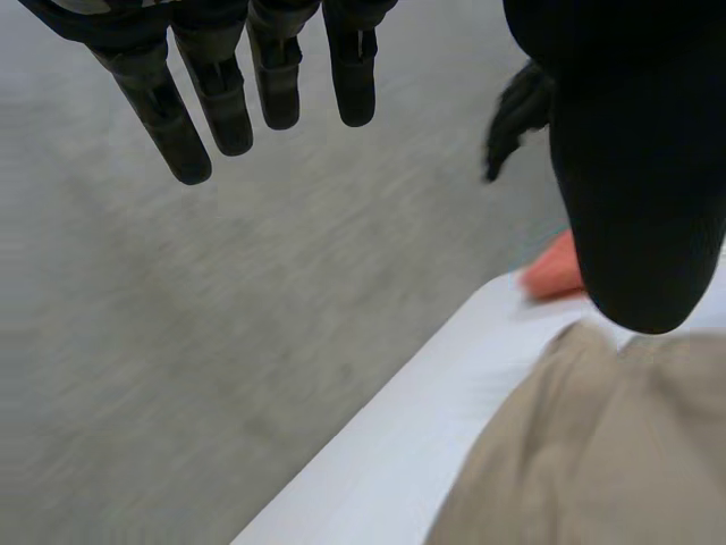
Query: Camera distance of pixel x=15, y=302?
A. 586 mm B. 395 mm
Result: A
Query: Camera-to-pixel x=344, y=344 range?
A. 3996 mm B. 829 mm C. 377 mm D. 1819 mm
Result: B
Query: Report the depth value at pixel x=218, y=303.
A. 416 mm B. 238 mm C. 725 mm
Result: C
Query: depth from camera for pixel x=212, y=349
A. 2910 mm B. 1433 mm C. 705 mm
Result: C
